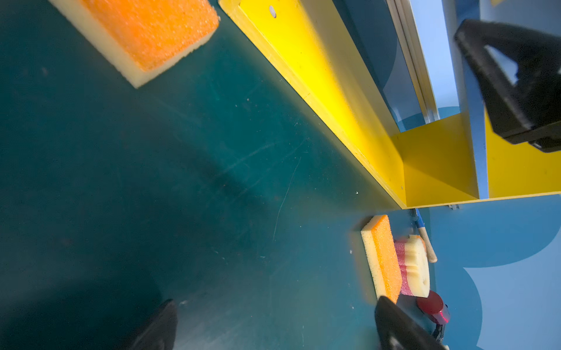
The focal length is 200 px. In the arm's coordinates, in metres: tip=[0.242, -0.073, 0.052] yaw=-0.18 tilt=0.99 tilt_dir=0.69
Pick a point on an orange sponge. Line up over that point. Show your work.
Orange sponge: pixel (383, 257)
Going straight down, the gripper lands at: (222, 292)
Offset right in the picture ~ 0.247 m
Offset up in the picture ~ 0.010 m
Picture right, in the arm's axes = (cos(yaw), sin(yaw)) = (cos(-0.18), sin(-0.18)) = (0.984, -0.179)
Picture up, in the arm's axes = (-sin(yaw), cos(yaw)) = (0.179, 0.984)
Move = offset right * picture right + offset up * picture up = 0.247 * (0.984, -0.179) + 0.010 * (0.179, 0.984) = (0.245, -0.034) m
Goal = tip + move = (0.242, -0.073) + (0.245, -0.034) = (0.487, -0.107) m
Distance to move = sqrt(0.245**2 + (-0.034)**2) = 0.247 m
Lined up to begin with (within 0.02 m)? 0.247 >= 0.02, so no
